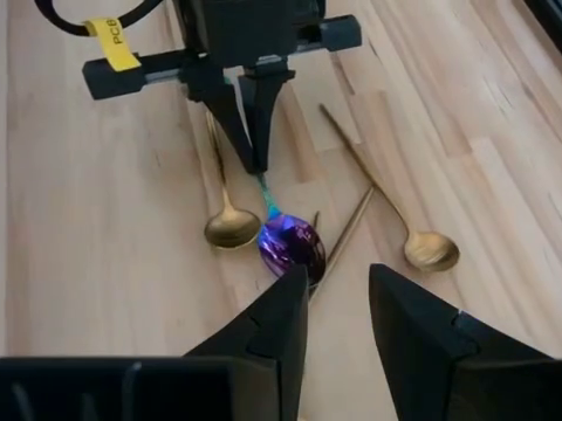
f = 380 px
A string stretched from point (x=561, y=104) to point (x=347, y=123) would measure 21.9cm.
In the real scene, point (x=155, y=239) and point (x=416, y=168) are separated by 21.3cm, point to point.
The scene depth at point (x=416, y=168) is 31.2cm.
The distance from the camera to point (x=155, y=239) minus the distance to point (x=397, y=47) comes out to -9.2cm.
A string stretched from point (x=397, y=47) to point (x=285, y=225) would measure 23.2cm.
